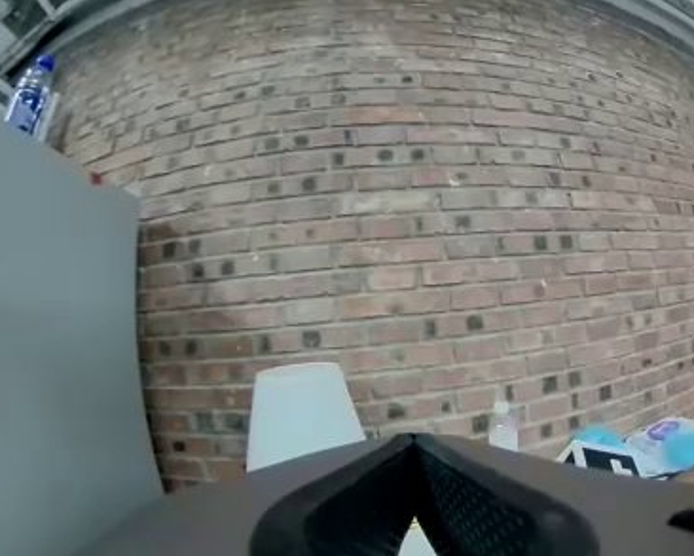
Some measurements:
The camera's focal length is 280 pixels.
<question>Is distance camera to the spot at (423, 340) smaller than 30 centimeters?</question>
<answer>no</answer>
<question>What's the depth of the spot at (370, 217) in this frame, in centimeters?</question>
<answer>64</answer>
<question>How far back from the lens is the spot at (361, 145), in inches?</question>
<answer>26</answer>
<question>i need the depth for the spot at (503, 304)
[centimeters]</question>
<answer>59</answer>
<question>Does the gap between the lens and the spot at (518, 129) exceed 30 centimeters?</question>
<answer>yes</answer>
